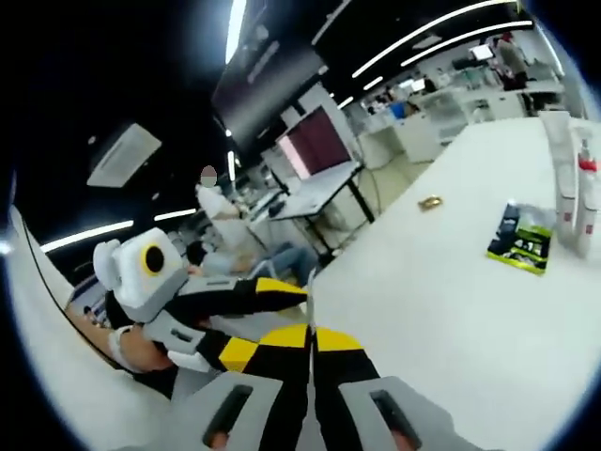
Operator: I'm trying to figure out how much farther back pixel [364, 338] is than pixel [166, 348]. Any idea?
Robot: 16.6 centimetres
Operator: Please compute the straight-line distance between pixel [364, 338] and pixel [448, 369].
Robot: 13.9 centimetres
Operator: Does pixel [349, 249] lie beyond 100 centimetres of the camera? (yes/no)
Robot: no
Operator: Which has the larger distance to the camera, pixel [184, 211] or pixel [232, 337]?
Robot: pixel [184, 211]
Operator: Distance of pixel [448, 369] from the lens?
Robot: 14.7 centimetres
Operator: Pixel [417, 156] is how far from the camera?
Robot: 246.6 centimetres
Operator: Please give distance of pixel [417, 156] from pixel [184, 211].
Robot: 525.3 centimetres
